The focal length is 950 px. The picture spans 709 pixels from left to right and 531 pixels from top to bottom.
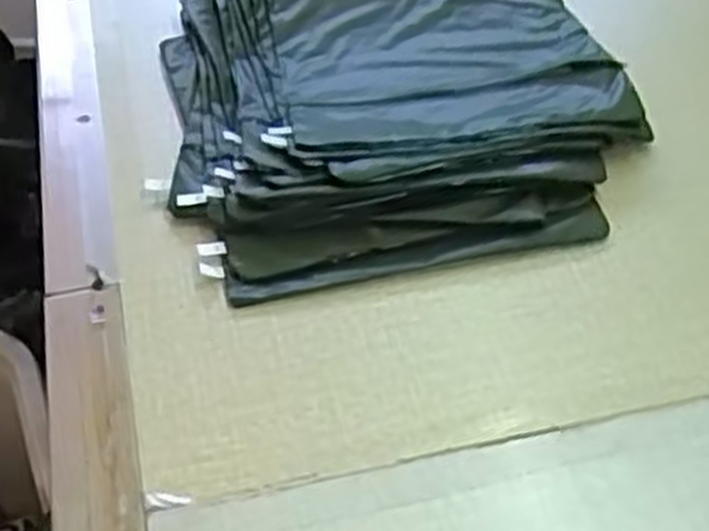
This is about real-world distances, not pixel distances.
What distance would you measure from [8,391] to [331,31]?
2.034 ft

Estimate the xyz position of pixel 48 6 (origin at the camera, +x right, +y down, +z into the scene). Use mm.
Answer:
(-274, -232, 837)

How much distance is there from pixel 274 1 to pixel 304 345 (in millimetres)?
360

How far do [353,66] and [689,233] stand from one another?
294 millimetres

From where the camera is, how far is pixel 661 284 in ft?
2.126

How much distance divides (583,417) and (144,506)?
0.259 metres

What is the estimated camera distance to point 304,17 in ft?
2.676

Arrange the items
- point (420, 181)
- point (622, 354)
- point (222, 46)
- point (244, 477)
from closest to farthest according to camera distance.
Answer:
1. point (244, 477)
2. point (622, 354)
3. point (420, 181)
4. point (222, 46)

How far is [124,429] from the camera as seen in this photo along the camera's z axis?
55.9 centimetres

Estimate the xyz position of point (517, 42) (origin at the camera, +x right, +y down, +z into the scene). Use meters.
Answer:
(0.138, -0.188, 0.796)

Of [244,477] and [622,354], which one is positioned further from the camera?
[622,354]

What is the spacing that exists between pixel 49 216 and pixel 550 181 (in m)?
0.360

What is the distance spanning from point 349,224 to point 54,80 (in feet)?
0.998

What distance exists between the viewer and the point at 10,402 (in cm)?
115.0

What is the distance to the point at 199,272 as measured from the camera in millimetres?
632

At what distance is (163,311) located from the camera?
616 millimetres

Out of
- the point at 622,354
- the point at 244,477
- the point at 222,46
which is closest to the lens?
the point at 244,477

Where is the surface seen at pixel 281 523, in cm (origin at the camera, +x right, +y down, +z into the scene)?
(-3.9, 13.9, 51.6)

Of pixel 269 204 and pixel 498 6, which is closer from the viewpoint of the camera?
pixel 269 204

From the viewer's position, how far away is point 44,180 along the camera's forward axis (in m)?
0.693

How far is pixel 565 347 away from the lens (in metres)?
0.606

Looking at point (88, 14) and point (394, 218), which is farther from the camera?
point (88, 14)

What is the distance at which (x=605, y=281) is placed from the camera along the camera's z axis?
0.647 meters
